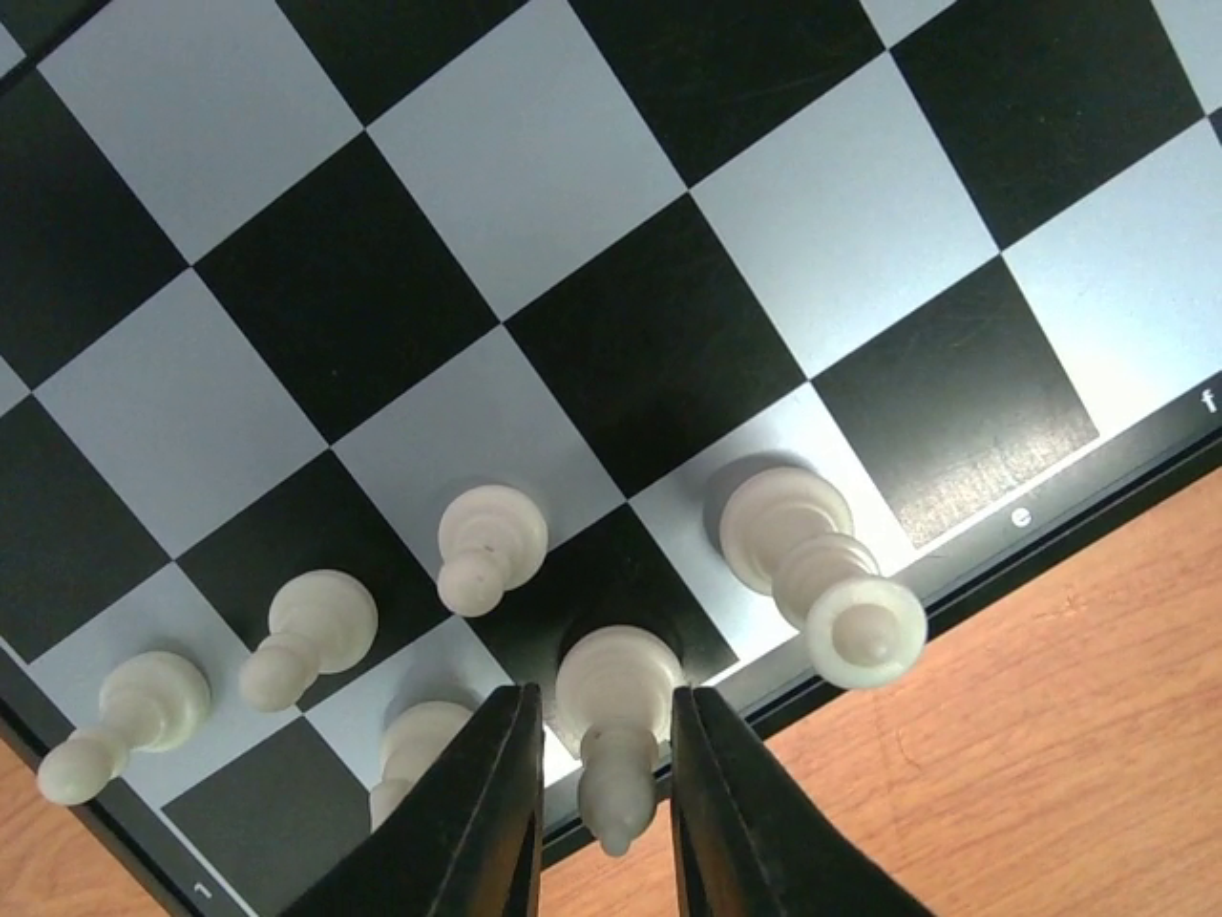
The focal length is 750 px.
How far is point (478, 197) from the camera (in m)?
0.102
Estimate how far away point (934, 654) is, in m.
0.135
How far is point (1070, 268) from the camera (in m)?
0.104
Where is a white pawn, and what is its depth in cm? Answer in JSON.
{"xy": [155, 702], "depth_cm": 11.1}
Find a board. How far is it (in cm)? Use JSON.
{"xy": [350, 262], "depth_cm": 10.4}
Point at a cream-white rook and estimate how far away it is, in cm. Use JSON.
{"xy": [791, 549], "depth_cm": 8.7}
